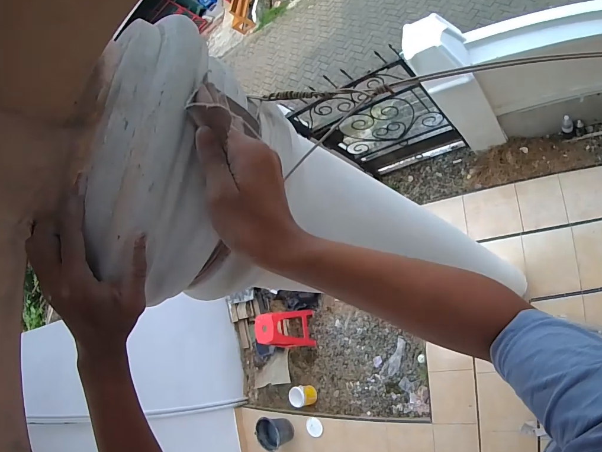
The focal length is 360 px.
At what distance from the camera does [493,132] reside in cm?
220.5

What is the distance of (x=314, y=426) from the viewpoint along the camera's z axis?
3044 mm

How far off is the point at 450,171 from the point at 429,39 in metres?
1.404

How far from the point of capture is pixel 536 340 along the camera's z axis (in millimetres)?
236

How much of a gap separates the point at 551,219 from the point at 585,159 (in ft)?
1.974

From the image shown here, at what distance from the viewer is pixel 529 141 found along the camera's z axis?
2268 millimetres

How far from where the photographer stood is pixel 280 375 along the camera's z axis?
11.638 ft

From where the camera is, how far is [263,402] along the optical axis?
366.7cm

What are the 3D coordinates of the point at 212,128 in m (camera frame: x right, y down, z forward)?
(-0.069, -0.072, 0.261)

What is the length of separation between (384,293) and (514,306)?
0.424ft

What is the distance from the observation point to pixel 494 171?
245.2 centimetres

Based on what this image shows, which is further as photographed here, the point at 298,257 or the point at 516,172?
the point at 516,172

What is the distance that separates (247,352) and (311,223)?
3.894 m

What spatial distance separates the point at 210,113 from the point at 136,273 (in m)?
0.129

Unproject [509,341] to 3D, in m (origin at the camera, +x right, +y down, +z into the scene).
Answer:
(0.176, 0.097, 0.260)

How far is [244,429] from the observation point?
12.192 feet

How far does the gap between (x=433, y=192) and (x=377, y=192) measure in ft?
7.898

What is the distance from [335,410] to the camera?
3132 millimetres

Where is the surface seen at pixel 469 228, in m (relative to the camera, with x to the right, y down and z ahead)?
(1.212, 0.001, 2.436)
